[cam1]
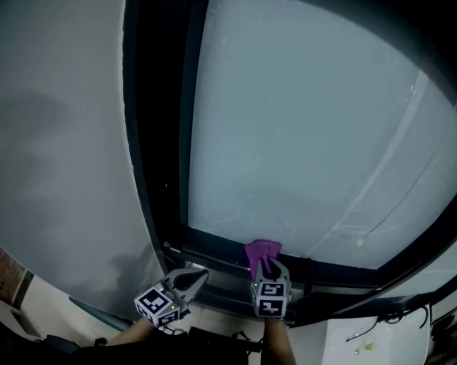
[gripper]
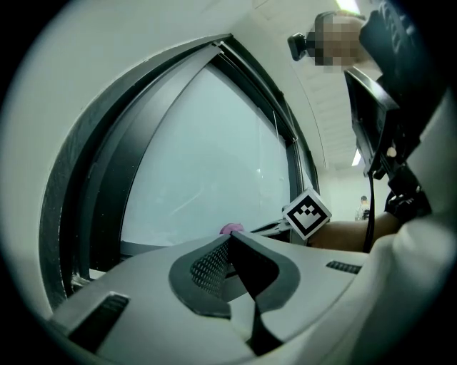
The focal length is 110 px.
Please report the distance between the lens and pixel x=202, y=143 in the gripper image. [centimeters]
27.3
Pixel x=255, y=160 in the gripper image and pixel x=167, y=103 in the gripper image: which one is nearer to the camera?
pixel x=167, y=103 in the gripper image
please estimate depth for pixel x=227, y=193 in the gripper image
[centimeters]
30.4
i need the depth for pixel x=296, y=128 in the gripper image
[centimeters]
143.0
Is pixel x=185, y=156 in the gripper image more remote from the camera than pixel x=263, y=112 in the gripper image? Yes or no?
No.
